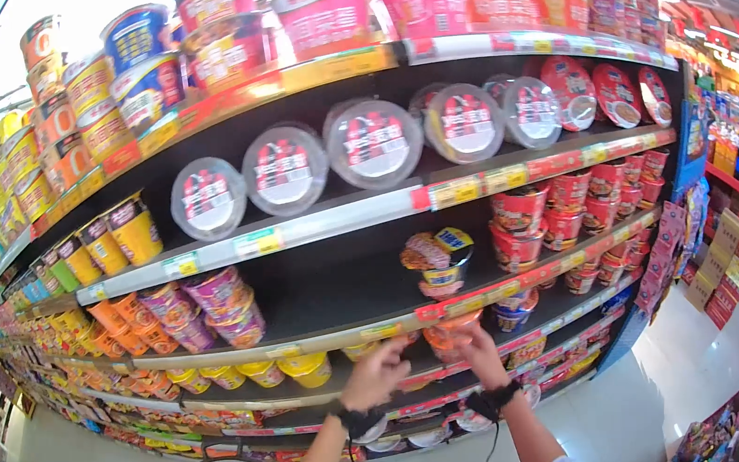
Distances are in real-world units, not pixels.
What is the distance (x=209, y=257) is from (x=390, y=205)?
1.028 ft

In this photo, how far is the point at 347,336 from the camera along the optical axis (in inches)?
22.98

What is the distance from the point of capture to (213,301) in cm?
49.3

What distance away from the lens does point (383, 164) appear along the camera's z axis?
1.480ft

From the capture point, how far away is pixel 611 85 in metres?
0.491

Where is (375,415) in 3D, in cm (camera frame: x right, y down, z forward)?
(1.1, 29.6, 39.1)

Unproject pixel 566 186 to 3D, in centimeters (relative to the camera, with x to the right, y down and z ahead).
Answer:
(43.3, -9.7, 51.5)

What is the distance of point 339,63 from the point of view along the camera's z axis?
314mm

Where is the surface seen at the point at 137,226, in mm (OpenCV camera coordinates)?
(-444, -7, 417)

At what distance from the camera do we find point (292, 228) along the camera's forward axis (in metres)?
0.437

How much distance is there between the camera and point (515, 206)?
0.500 m

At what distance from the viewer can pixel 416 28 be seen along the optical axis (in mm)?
325

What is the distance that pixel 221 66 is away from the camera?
1.010ft
